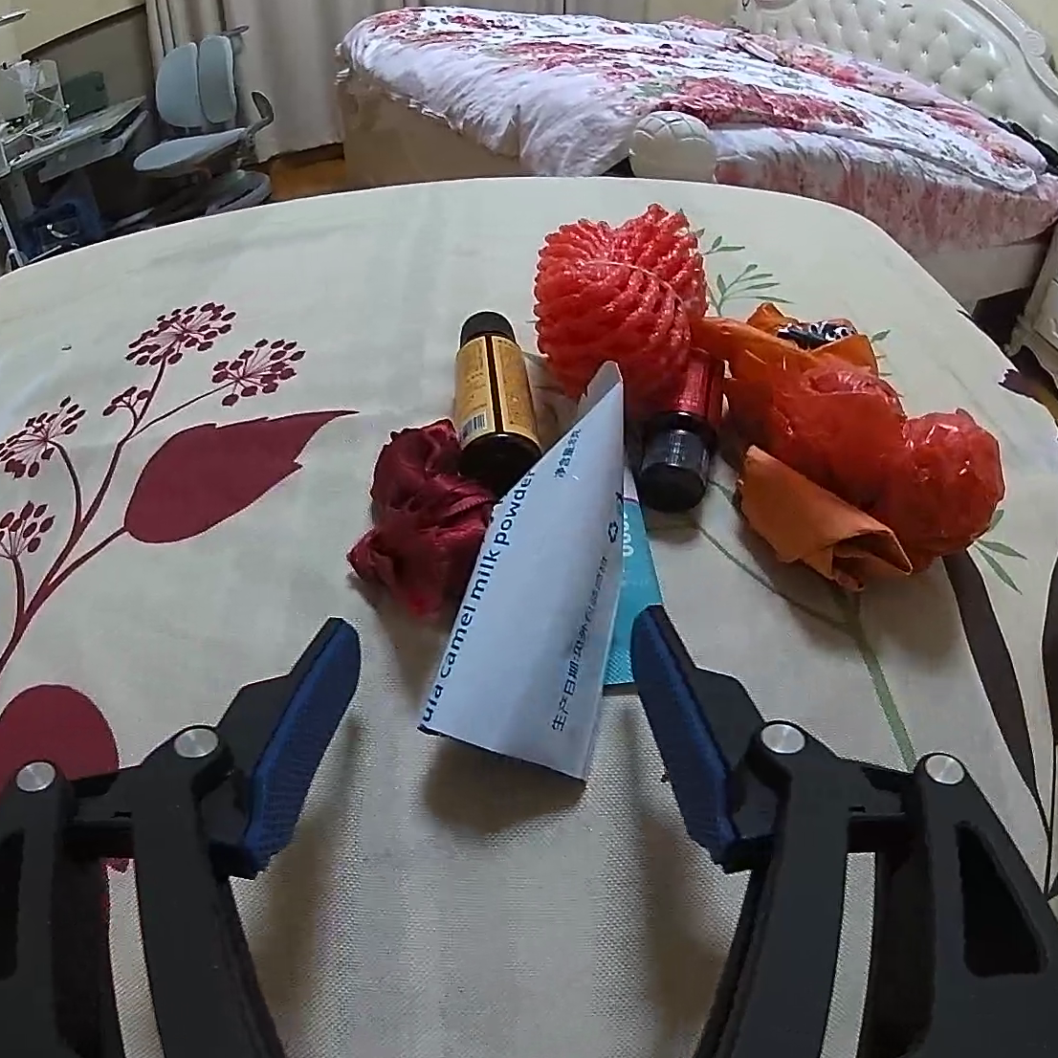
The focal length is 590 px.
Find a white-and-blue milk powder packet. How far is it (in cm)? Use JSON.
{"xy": [543, 594], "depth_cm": 11.4}
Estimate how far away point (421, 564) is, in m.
0.14
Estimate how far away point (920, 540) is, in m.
0.13
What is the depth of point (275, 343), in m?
0.23
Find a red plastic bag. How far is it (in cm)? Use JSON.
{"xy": [869, 451], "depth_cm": 12.5}
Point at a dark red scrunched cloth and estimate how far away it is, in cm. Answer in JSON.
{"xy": [414, 527], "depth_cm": 14.2}
